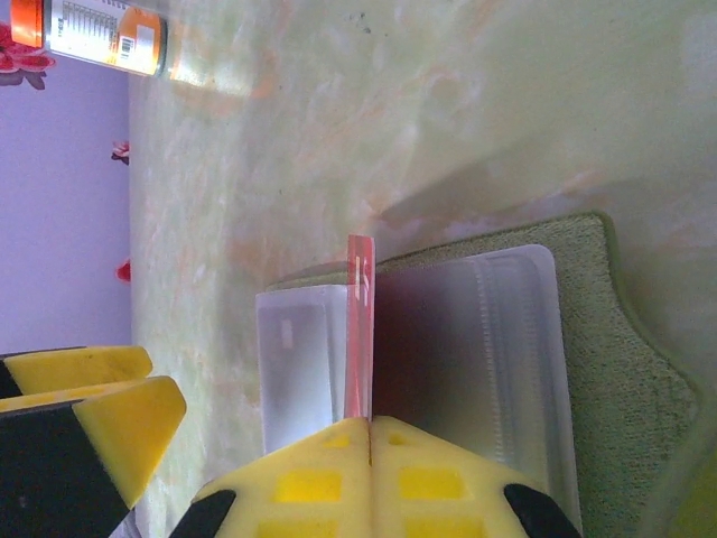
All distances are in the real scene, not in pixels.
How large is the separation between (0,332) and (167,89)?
390 millimetres

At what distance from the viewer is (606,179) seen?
8.3 centimetres

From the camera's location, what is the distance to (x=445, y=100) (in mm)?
117

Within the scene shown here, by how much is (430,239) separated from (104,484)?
114 mm

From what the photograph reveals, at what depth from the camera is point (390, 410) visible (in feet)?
0.421

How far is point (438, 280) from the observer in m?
0.114

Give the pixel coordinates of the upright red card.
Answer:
(360, 325)

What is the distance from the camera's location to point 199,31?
30.4 centimetres

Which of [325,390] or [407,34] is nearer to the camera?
[407,34]

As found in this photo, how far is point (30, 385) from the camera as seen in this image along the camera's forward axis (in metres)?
0.207

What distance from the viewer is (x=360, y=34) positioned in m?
0.149

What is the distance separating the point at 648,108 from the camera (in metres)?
0.077

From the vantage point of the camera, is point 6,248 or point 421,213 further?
point 6,248

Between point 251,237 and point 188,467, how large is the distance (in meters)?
0.204

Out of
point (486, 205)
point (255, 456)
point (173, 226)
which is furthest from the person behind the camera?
point (173, 226)

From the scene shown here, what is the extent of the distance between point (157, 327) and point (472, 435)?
378 millimetres

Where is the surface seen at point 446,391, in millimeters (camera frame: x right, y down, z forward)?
(22, 31, 112)

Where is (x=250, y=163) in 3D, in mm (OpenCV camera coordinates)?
(-58, -56, 227)
